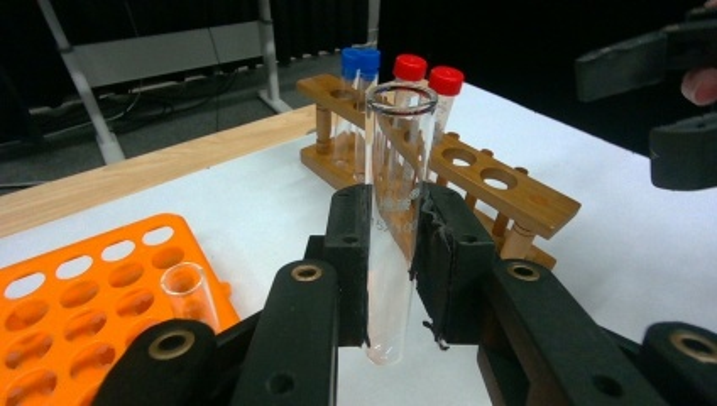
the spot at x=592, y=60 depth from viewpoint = 0.199 meters
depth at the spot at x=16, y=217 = 0.327 meters
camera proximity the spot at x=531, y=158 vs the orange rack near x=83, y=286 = The orange rack near x=83, y=286
